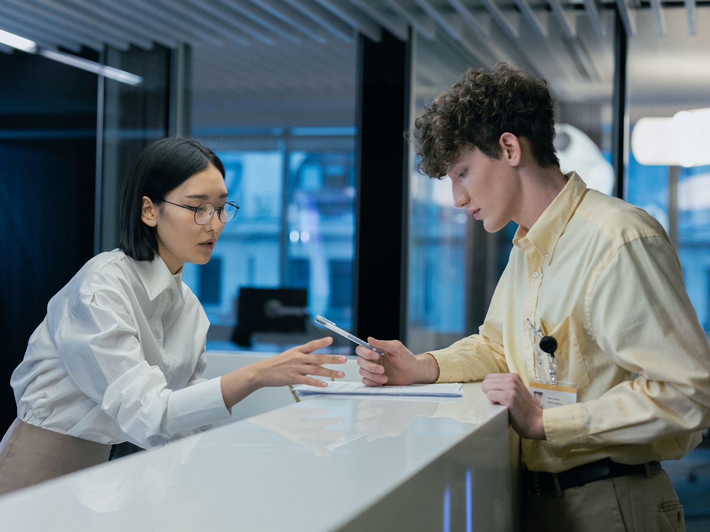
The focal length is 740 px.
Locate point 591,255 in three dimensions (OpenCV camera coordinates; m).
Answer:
(0.51, -0.02, 1.59)

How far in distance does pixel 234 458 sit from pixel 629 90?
16.1 feet

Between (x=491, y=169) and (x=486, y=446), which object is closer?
(x=486, y=446)

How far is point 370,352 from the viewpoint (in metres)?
1.81

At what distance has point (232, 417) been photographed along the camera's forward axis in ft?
9.39

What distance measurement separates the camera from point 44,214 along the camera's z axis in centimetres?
587

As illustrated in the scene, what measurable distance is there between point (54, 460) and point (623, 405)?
1417 mm

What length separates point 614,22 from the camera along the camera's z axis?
5.07 meters

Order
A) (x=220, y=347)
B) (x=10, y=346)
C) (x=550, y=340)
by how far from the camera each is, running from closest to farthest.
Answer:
(x=550, y=340)
(x=10, y=346)
(x=220, y=347)

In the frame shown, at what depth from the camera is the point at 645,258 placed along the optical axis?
4.98 ft

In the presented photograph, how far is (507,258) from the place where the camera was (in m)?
5.39

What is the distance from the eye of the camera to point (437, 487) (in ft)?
3.56

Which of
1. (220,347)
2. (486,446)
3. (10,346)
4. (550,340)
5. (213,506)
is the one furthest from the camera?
(220,347)

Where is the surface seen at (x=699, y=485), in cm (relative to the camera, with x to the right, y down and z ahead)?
(219, 140, 472)

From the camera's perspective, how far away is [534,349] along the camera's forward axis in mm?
1719

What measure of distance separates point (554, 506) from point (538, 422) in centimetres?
33

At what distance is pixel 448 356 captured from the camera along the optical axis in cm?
198

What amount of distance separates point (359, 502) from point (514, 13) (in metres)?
4.64

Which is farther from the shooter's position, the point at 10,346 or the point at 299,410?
the point at 10,346

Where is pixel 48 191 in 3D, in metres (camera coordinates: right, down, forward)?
(-2.43, -0.59, 5.88)

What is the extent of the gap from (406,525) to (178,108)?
18.3 ft

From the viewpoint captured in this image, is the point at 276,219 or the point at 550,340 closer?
the point at 550,340

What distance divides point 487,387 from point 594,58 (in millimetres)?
4271
